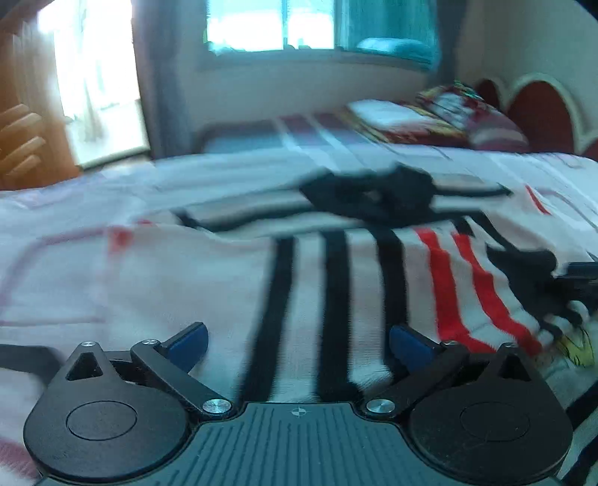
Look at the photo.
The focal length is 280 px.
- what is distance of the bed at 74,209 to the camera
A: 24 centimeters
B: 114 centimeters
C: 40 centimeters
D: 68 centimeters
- A
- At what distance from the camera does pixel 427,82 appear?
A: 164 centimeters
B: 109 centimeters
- A
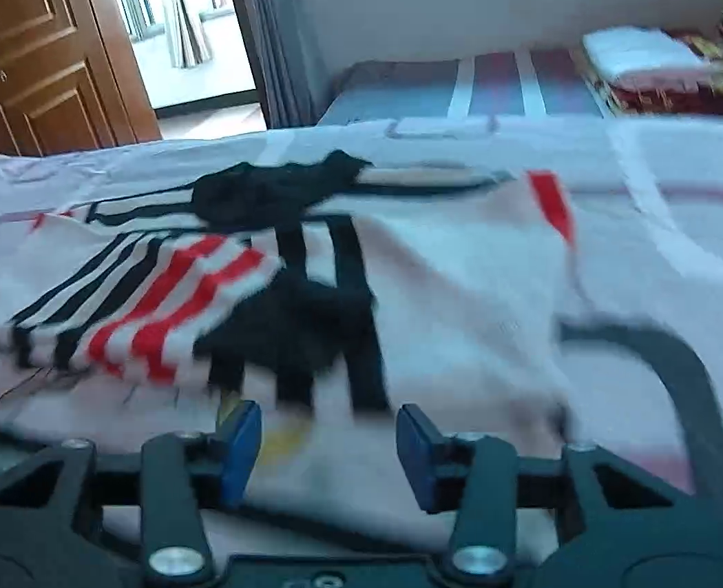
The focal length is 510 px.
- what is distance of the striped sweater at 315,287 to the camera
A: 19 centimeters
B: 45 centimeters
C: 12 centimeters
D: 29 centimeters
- D
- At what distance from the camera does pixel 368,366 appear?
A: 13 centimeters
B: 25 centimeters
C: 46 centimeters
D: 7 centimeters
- B
